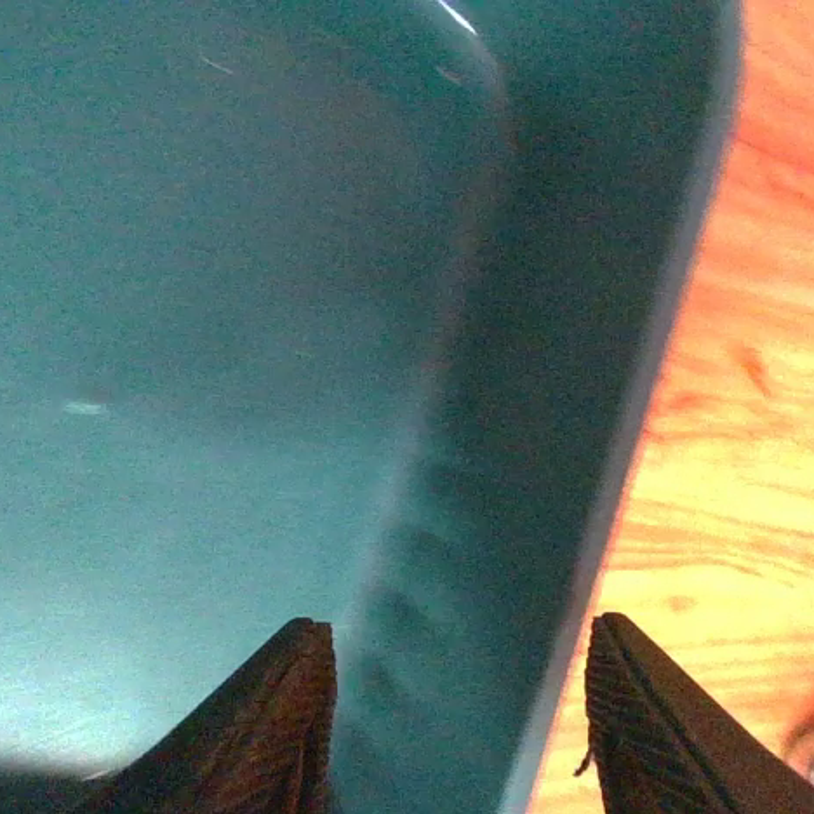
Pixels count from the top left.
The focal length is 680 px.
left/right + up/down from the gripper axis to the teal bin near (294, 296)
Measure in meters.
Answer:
left by 0.037 m, then up by 0.029 m
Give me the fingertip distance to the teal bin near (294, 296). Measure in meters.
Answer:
0.085 m
